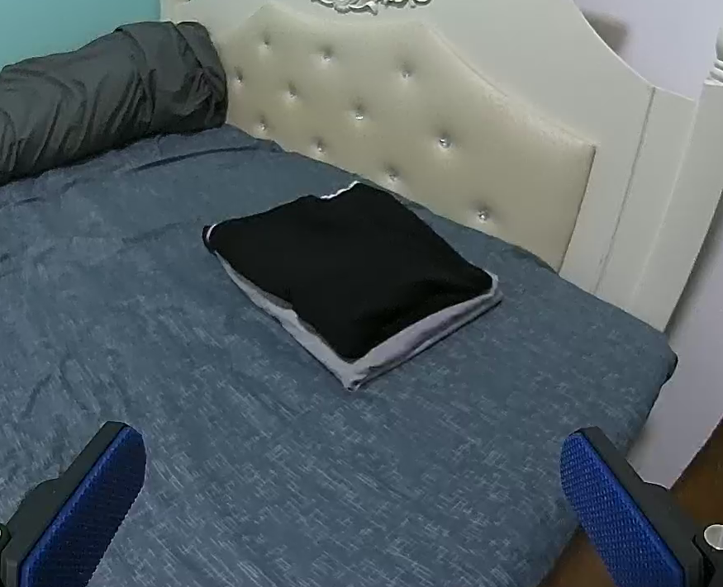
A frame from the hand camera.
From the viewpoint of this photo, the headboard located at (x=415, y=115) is 85.7 cm away.
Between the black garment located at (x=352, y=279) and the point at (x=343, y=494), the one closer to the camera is the point at (x=343, y=494).
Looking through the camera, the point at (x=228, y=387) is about 54.9 cm away.
